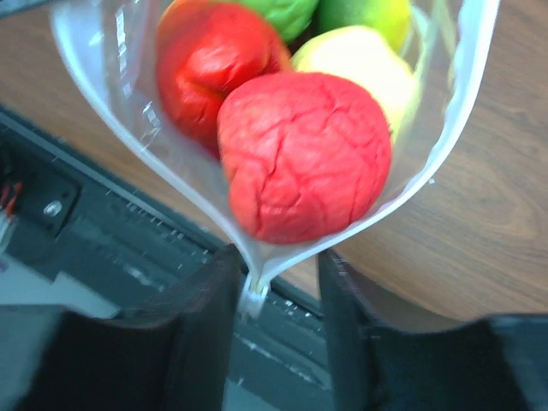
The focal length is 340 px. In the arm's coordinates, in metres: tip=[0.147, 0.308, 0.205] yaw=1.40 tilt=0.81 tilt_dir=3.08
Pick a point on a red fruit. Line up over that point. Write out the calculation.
Red fruit: pixel (305, 145)
Going straight down, the gripper lands at: (302, 215)
Offset right in the picture ≈ 0.014 m
Offset up in the picture ≈ 0.041 m
Picture right, in the arm's axes = (cos(yaw), sin(yaw)) = (cos(1.40), sin(1.40)) = (0.170, 0.985)
Picture up, in the arm's axes = (-sin(yaw), cos(yaw)) = (-0.985, 0.170)
Move = offset right · picture right + offset up · picture up = 0.014 · (0.170, 0.985) + 0.041 · (-0.985, 0.170) = (-0.038, 0.021) m
Goal = tip + move = (0.147, 0.308) + (-0.038, 0.021) = (0.109, 0.329) m
Length of the move = √((-0.038)² + 0.021²) = 0.043 m
Lined up already (within 0.02 m)? 0.043 ≥ 0.02, so no
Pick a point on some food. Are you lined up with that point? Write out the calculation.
Food: pixel (375, 68)
Going straight down, the gripper lands at: (302, 215)
Offset right in the picture ≈ 0.043 m
Offset up in the picture ≈ 0.084 m
Picture right, in the arm's axes = (cos(yaw), sin(yaw)) = (cos(1.40), sin(1.40)) = (0.170, 0.985)
Picture up, in the arm's axes = (-sin(yaw), cos(yaw)) = (-0.985, 0.170)
Move = offset right · picture right + offset up · picture up = 0.043 · (0.170, 0.985) + 0.084 · (-0.985, 0.170) = (-0.075, 0.057) m
Goal = tip + move = (0.147, 0.308) + (-0.075, 0.057) = (0.072, 0.365) m
Length of the move = √((-0.075)² + 0.057²) = 0.094 m
Lined up (within 0.02 m)? 0.094 ≥ 0.02, so no
